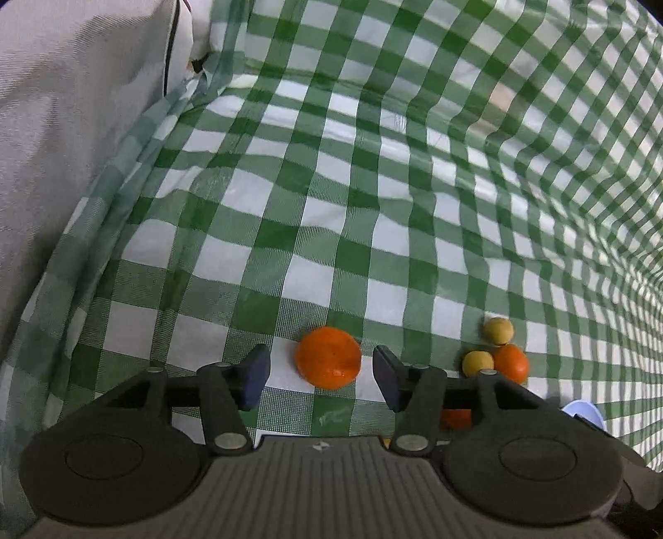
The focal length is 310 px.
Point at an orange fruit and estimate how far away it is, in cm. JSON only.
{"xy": [327, 358], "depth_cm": 17.2}
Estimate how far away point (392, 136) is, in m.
0.314
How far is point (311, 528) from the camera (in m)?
0.037
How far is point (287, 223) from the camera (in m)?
0.225
